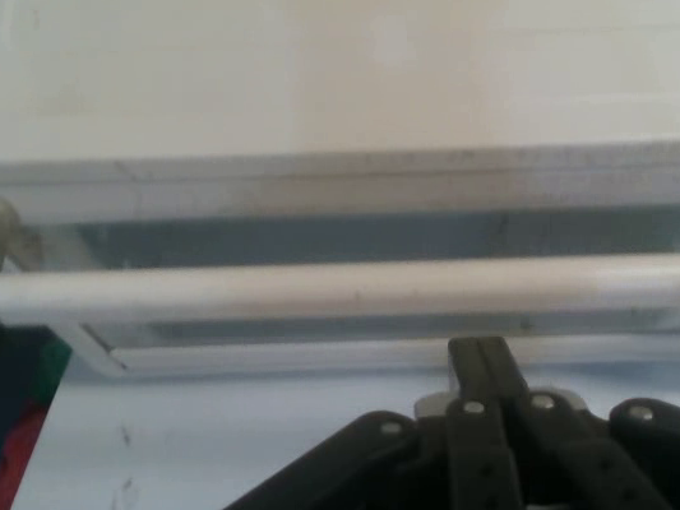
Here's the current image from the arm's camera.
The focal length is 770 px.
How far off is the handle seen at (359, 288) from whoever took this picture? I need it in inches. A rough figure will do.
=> 12
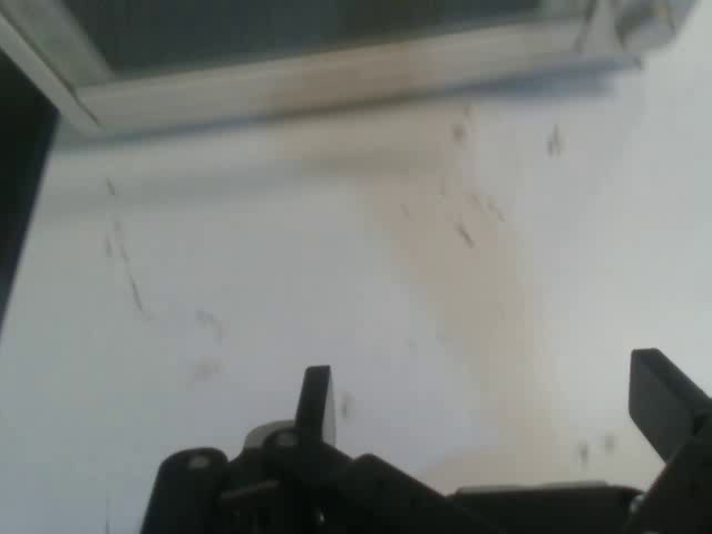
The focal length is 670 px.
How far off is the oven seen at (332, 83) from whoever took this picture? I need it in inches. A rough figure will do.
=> 21
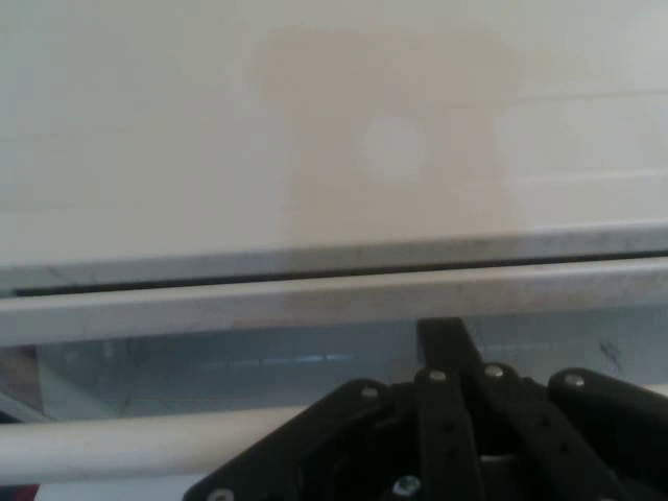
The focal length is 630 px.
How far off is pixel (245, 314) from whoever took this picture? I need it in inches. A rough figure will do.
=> 9
